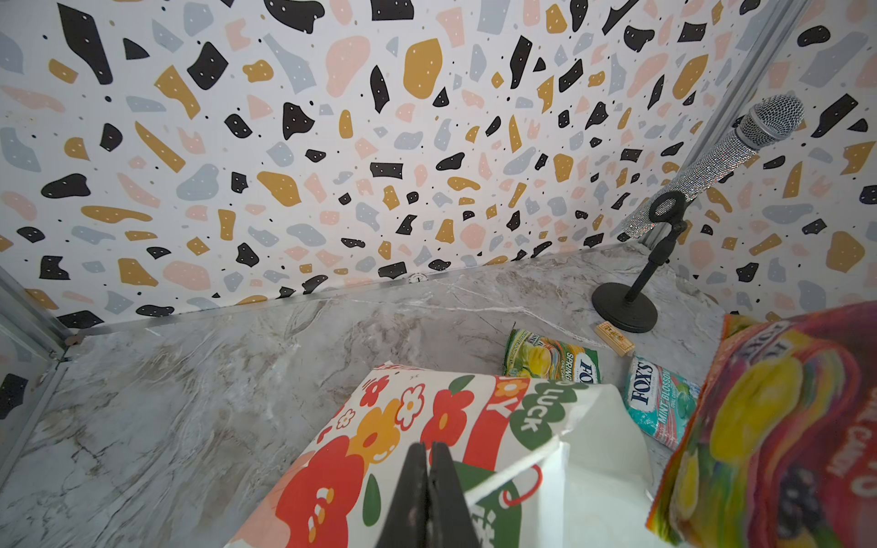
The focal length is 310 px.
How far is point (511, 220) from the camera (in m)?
0.64
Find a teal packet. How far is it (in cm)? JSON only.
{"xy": [662, 396], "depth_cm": 42.6}
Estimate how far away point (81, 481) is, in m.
0.34
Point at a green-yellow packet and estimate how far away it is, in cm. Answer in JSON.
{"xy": [540, 356], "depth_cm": 45.5}
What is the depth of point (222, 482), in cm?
34.8
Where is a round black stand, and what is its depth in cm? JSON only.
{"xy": [631, 316], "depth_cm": 55.9}
